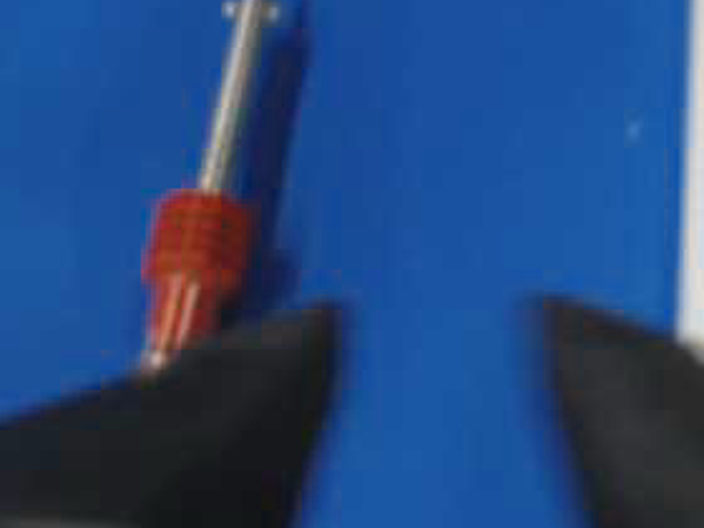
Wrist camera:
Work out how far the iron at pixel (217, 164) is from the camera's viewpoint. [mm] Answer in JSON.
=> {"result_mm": 415}
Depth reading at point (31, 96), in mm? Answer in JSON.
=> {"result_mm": 460}
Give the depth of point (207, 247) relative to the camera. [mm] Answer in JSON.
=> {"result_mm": 395}
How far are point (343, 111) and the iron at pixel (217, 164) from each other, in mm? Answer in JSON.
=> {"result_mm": 49}
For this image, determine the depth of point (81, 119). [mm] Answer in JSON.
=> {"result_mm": 454}
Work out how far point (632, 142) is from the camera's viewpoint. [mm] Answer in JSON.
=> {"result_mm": 434}
